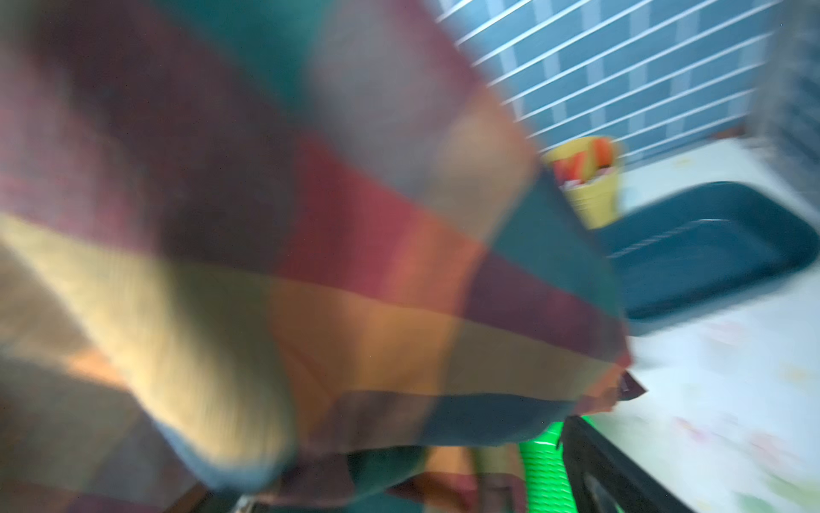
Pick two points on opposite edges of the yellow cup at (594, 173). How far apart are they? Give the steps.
Physical size ~ 13.8 cm
Edge pixels: (574, 140), (618, 214)
Apparent size = sqrt((618 - 574)**2 + (214 - 140)**2) = 86 px
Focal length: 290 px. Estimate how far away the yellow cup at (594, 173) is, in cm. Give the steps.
Depth = focal length * physical size / apparent size = 290 * 13.8 / 86 = 46.5 cm
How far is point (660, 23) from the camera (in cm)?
45.0
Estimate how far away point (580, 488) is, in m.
0.083
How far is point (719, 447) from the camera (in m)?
0.324
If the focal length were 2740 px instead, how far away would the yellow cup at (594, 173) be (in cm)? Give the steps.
Depth = focal length * physical size / apparent size = 2740 * 13.8 / 86 = 439.7 cm
